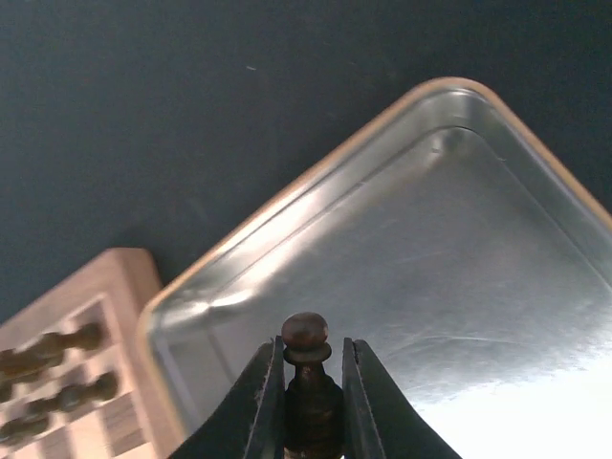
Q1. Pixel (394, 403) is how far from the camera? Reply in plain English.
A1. The estimated depth of pixel (394, 403) from the camera is 6.2 centimeters.

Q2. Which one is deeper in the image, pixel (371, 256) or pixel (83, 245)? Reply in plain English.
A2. Between pixel (83, 245) and pixel (371, 256), the greater distance from the camera belongs to pixel (83, 245).

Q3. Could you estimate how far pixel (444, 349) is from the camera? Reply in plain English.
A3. The estimated depth of pixel (444, 349) from the camera is 17.5 centimeters.

